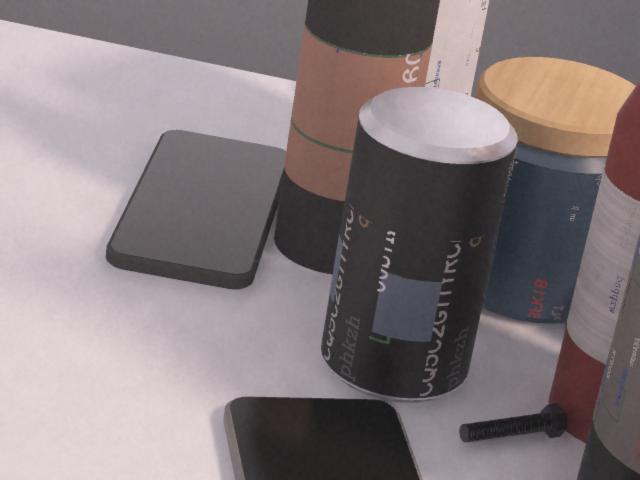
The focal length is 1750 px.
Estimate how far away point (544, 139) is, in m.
0.782
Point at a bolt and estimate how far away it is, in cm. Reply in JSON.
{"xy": [517, 425], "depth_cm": 73.3}
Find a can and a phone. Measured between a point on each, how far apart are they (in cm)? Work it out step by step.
Can: pixel (416, 242), depth ≈ 71.0 cm
Phone: pixel (200, 210), depth ≈ 86.2 cm
Difference in the image plane ≈ 9.9 cm
Depth difference = 86.2 - 71.0 = 15.2 cm
Straight-line distance = √(difference in the image plane² + depth difference²) = √(9.9² + 15.2²) = 18.1 cm
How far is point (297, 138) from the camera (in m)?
0.824
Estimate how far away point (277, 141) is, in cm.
96.3
